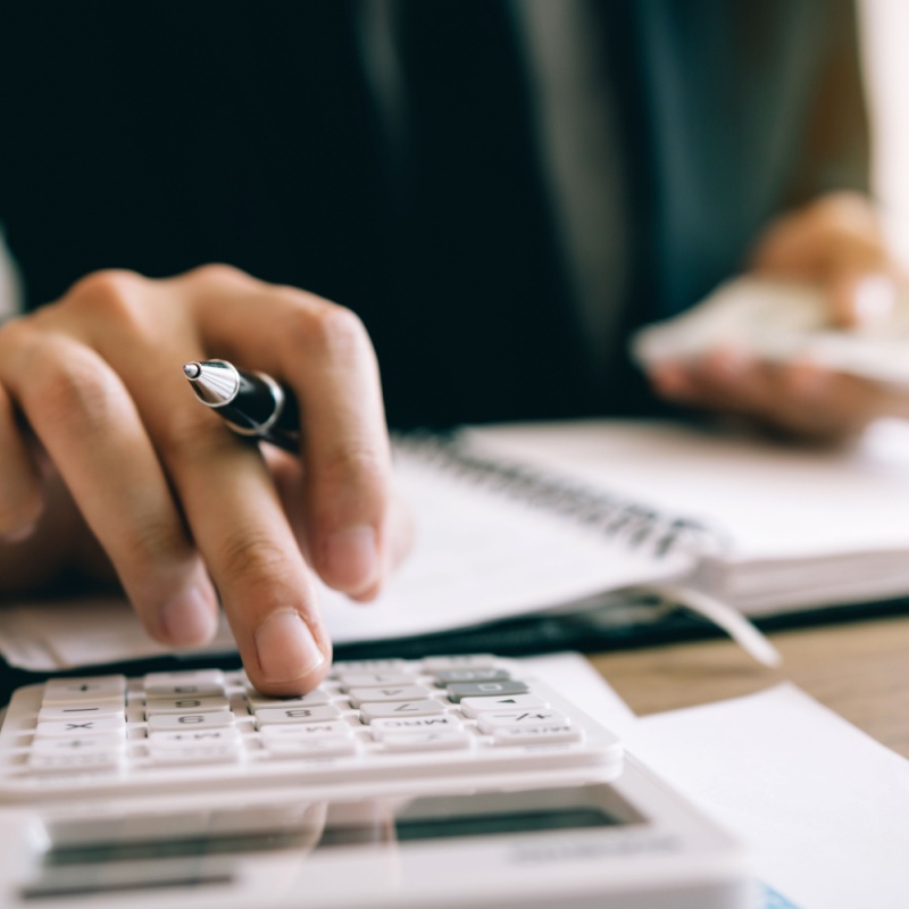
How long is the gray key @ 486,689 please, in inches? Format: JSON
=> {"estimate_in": 0.5}
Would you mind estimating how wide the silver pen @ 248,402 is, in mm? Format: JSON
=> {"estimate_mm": 11}
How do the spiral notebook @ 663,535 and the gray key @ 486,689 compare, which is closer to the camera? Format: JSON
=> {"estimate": "gray key"}
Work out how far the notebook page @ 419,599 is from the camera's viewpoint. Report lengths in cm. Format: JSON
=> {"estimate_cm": 30.7}
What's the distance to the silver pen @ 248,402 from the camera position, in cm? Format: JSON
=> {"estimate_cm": 26.3}
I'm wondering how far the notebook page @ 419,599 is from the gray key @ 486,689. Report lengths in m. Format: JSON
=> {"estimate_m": 0.063}
